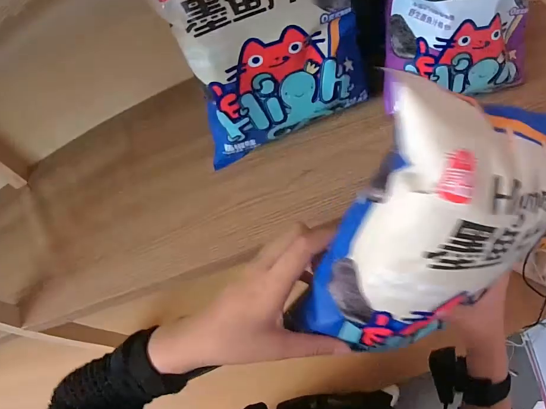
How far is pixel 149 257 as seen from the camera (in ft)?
1.374

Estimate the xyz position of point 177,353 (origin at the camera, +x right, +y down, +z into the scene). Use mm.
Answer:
(-75, 112, 256)

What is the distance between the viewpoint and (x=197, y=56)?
0.296 meters

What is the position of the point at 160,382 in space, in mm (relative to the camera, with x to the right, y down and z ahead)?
(-96, 142, 262)

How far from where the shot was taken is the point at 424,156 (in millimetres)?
145

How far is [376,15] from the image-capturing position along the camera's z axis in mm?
339

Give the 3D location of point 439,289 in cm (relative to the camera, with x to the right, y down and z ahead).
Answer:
(9.5, 5.0, 19.1)

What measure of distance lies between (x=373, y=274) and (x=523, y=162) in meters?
0.107

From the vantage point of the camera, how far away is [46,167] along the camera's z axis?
52.6cm

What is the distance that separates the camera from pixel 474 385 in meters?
0.307

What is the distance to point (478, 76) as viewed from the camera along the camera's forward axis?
31.8 centimetres

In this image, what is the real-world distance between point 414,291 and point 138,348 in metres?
0.221

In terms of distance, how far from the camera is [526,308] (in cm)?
83.4

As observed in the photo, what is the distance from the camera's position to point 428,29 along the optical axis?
0.285 meters
